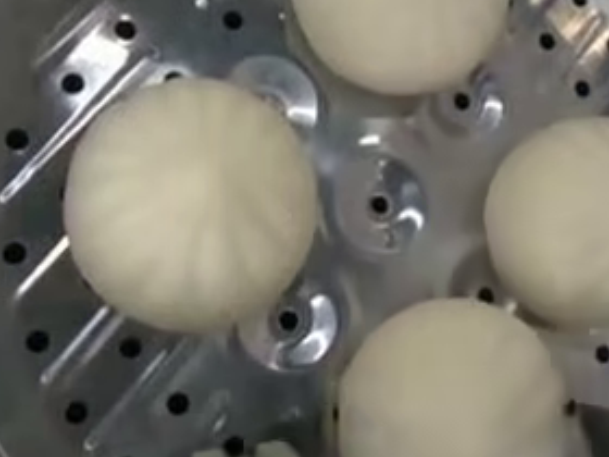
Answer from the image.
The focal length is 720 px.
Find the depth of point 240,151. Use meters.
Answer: 0.204 m.
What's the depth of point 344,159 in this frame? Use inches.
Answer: 9.9 in.
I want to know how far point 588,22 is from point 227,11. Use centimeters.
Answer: 13.5 cm.
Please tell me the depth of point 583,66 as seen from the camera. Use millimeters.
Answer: 264 mm.
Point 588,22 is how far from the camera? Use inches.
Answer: 10.5 in.
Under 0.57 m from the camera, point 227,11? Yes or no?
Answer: Yes.
